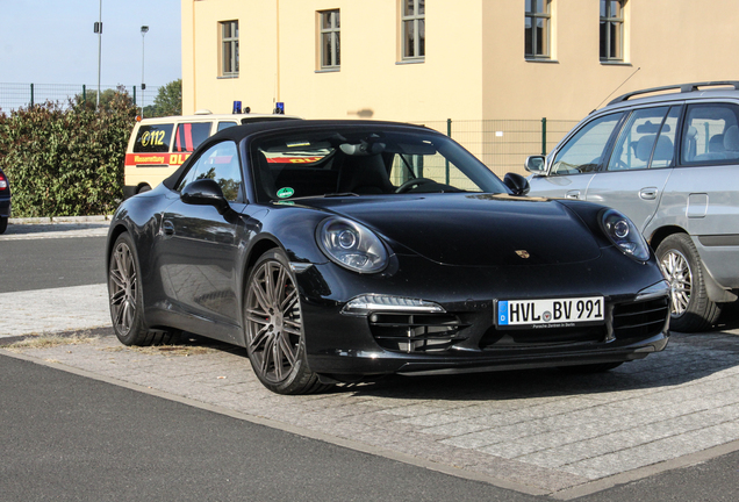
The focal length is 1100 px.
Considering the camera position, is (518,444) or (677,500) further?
(518,444)

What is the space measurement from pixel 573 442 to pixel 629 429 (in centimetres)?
36

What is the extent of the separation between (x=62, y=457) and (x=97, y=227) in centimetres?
1845

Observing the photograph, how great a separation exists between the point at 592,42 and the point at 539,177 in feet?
65.1

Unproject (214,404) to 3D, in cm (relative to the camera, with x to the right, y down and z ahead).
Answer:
(-76, 75, 535)

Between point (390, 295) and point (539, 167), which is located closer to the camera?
point (390, 295)

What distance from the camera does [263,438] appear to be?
4.64 meters

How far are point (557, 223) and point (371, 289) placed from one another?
3.86 feet

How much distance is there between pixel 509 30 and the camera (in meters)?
26.8

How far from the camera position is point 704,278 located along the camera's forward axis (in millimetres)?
7508

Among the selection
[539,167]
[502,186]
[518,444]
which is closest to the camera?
[518,444]

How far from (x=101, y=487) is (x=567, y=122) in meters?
24.1

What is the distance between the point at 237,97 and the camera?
3234 cm

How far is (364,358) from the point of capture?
498 cm

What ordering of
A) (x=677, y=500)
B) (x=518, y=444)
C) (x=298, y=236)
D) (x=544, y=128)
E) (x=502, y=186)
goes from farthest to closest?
(x=544, y=128), (x=502, y=186), (x=298, y=236), (x=518, y=444), (x=677, y=500)

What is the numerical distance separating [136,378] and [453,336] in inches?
81.2

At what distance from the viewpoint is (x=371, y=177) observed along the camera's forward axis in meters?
6.25

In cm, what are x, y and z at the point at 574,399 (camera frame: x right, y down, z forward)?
(101, 73, 540)

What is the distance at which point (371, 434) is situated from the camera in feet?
15.4

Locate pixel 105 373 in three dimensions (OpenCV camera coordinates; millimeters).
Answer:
(-1512, 701, 6266)

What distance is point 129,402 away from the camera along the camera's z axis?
5.43m

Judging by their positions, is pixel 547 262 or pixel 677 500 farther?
pixel 547 262

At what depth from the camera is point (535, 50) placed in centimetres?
2738
